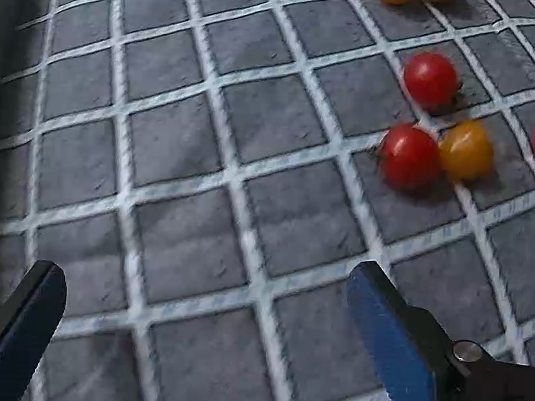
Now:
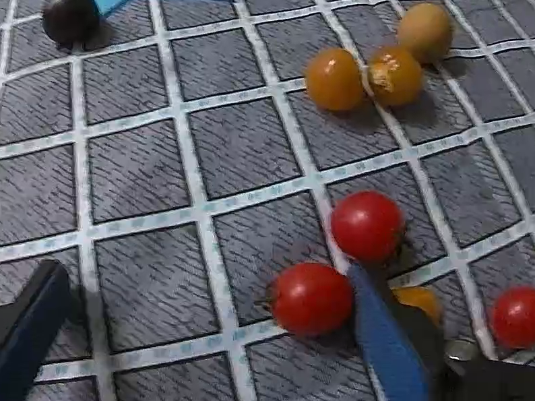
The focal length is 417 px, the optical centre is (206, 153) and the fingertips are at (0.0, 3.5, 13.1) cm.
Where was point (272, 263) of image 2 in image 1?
[362, 95]
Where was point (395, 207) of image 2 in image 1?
[450, 64]
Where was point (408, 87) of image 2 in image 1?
out of view
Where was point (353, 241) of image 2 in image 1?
[420, 86]
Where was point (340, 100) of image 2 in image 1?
out of view
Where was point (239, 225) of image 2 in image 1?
[334, 73]
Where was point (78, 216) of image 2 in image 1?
[203, 73]
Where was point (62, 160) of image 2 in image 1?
[184, 39]
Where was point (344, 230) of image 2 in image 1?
[413, 78]
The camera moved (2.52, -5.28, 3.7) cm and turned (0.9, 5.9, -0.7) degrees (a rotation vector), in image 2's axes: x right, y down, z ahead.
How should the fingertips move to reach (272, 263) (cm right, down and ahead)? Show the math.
In image 1: (362, 95)
Lens distortion: small
With the camera's turn undone = (362, 95) rotated by (-0.9, -5.9, 0.7) degrees = (315, 105)
Disparity in y = 105 − 263 = -158 px
Pixels from centre = 105 − 153 = -48 px
Depth = (focal length × move down − pixels from centre × move ahead) / disparity = (417 × (-5.28) − (-48) × 3.7) / (-158) = (-2201.76 − (-177.6)) / (-158) = -2024.16 / (-158) = 12.8 cm
Right of the camera = (x − centre x) × depth / focal length = (272 − 206) × 12.8 / 417 = 2.0 cm
Down from the camera = (y − centre y) × depth / focal length = (263 − 153) × 12.8 / 417 = 3.4 cm
From the fingertips = (right, down, depth) − fingertips = (2.0, 3.4, 12.8) − (0.0, 3.5, 13.1) = (2.0, -0.1, -0.3) cm
If I closed now, would that point be between the fingertips? maybe
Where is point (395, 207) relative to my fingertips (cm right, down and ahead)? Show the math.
In image 1: (450, 64)
Lens distortion: too large to triangulate
Estimated depth ≈ 11.3 cm
Right of the camera ≈ 5.6 cm
Down from the camera ≈ 1.6 cm
From the fingertips = (right, down, depth) − fingertips = (5.6, 1.6, 11.3) − (0.0, 3.5, 13.1) = (5.6, -1.9, -1.8) cm
If I closed now, would that point be between the fingertips? no
